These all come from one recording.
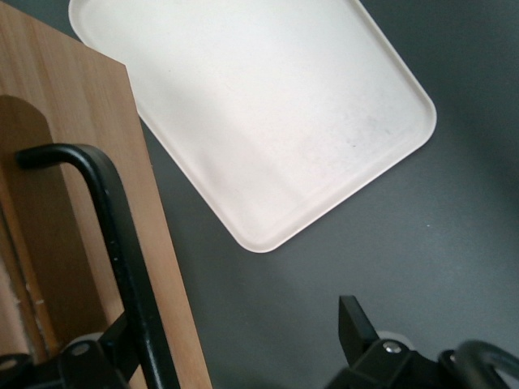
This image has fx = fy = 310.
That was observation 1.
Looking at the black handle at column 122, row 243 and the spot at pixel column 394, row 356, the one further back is the black handle at column 122, row 243.
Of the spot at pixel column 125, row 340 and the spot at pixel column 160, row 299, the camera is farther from the spot at pixel column 160, row 299.
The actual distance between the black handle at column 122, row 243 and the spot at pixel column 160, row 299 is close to 8.5cm.
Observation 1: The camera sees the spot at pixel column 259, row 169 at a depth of 37.7cm.
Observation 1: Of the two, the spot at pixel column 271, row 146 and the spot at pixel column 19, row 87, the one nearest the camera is the spot at pixel column 19, row 87.
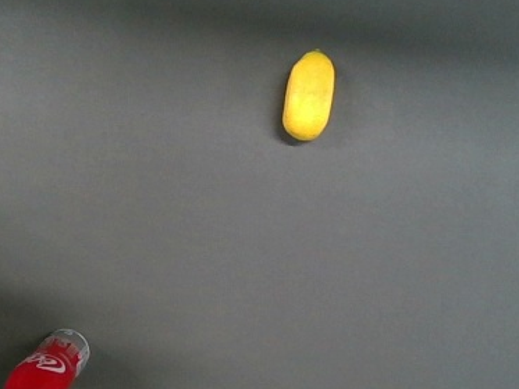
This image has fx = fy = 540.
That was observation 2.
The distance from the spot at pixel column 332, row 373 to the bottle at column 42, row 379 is 31.8cm.
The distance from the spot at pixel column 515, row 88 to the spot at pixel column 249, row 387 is 43.5cm.
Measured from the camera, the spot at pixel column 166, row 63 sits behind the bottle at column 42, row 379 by 12.4cm.
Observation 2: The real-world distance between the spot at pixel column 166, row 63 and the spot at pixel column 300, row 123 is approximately 15.7cm.
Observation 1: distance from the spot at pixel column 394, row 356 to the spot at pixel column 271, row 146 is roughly 30.0cm
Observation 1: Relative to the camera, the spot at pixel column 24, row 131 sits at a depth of 12.7cm.
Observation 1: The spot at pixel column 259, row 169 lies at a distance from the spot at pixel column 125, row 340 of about 28.0cm.
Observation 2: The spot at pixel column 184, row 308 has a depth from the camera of 58.5cm.
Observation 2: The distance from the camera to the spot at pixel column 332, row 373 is 60.5cm.
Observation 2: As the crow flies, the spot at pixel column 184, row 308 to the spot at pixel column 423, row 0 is 41.5cm.
